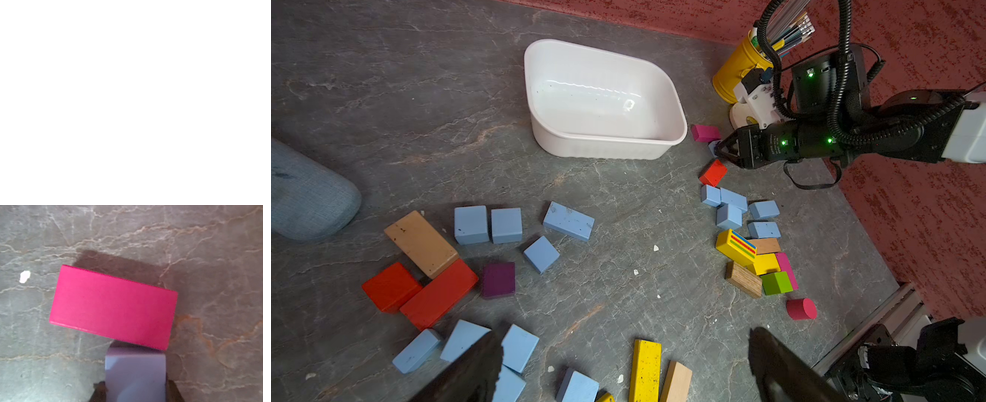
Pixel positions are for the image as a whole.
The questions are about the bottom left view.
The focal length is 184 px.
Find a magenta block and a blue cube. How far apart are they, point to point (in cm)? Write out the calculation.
Magenta block: pixel (113, 306), depth ~ 9.2 cm
Blue cube: pixel (135, 367), depth ~ 9.1 cm
Offset in the image plane ~ 3.0 cm
Depth offset = 9.2 - 9.1 = 0.1 cm
Straight-line distance = sqrt(offset in the image plane**2 + depth offset**2) = sqrt(3.0**2 + 0.1**2) = 3.0 cm
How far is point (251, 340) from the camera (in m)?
0.108
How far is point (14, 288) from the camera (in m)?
0.105
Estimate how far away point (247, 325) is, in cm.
10.8
